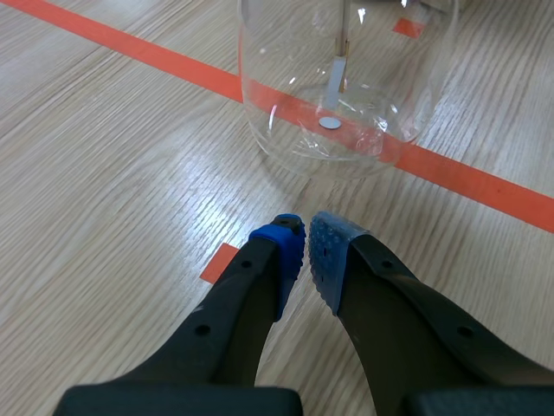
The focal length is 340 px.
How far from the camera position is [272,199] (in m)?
0.173

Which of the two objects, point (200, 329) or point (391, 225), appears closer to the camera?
point (200, 329)

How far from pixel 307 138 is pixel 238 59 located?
3.32 inches

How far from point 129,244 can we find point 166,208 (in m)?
0.025

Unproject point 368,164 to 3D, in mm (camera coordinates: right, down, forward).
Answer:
(47, -27, 180)

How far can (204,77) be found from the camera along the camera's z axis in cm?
22.0

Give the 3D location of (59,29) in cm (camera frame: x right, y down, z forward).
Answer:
(-16.9, -14.1, 25.8)

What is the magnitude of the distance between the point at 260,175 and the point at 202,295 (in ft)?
0.223

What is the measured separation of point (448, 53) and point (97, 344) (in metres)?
0.264

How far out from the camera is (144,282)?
154mm

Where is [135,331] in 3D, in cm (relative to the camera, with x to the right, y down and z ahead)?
(-6.1, 5.0, 14.4)

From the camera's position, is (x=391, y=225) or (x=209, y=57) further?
(x=209, y=57)

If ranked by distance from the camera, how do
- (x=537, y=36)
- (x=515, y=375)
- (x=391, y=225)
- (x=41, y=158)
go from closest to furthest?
(x=515, y=375), (x=391, y=225), (x=41, y=158), (x=537, y=36)

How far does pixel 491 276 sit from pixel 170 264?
0.144 meters

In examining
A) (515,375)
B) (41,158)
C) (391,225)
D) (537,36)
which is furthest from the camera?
(537,36)

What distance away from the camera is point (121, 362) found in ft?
0.452

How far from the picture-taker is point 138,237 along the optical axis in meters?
0.165

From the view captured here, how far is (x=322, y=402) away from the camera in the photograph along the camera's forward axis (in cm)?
12.7

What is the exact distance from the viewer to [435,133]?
19.1 cm

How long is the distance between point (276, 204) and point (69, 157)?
0.407ft

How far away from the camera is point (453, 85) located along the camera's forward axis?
0.211m

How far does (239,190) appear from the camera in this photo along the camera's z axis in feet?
0.577

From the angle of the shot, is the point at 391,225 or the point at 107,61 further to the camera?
the point at 107,61
